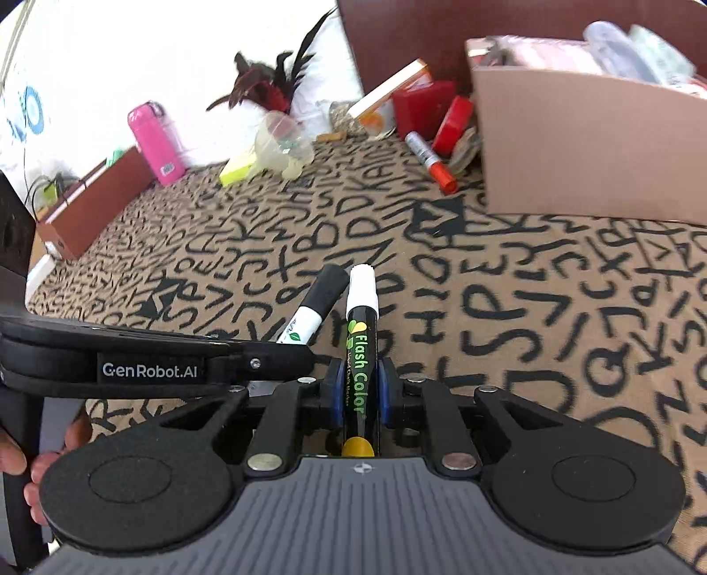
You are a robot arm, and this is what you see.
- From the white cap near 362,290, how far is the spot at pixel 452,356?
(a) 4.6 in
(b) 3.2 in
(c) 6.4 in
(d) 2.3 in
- d
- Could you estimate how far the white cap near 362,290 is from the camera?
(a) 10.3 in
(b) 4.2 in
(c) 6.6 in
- c
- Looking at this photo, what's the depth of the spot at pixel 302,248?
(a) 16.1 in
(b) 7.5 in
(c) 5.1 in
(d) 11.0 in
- d
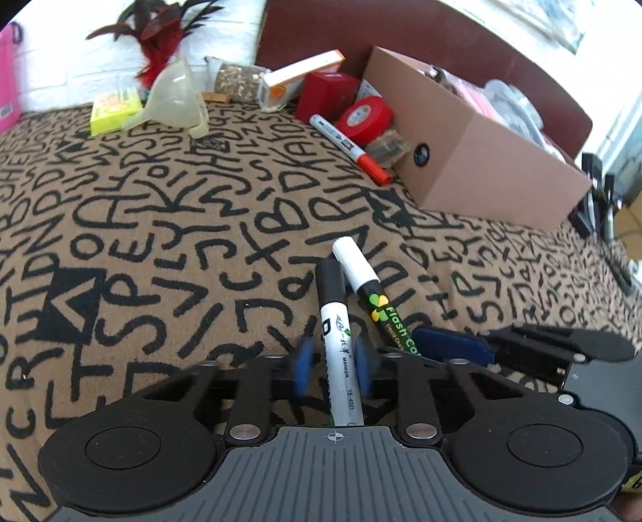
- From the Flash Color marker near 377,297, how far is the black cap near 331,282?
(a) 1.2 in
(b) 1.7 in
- a
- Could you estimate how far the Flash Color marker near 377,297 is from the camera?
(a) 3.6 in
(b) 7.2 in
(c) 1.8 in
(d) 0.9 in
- b
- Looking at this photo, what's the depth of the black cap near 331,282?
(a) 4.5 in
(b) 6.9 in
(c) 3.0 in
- b
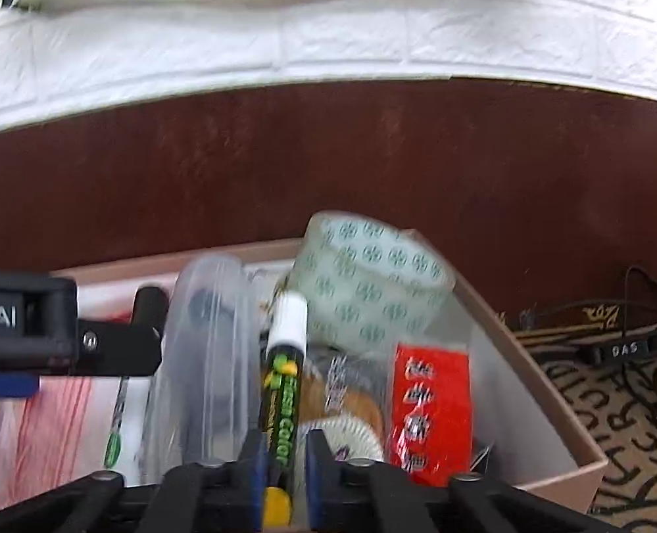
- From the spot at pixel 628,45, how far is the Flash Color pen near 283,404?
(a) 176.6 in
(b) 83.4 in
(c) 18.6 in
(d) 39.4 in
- c
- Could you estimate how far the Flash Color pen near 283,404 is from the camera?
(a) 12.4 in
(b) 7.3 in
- b
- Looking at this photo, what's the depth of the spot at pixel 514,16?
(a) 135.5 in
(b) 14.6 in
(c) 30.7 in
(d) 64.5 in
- b
